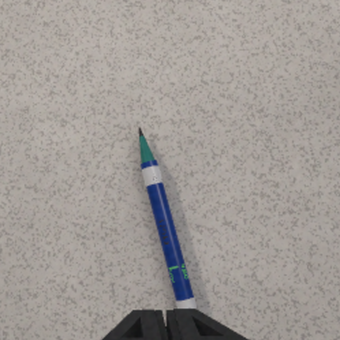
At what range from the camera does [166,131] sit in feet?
0.83

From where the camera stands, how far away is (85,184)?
246mm

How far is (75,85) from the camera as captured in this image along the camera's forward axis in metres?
0.26

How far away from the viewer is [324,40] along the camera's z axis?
265 mm

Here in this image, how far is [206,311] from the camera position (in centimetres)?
23.7
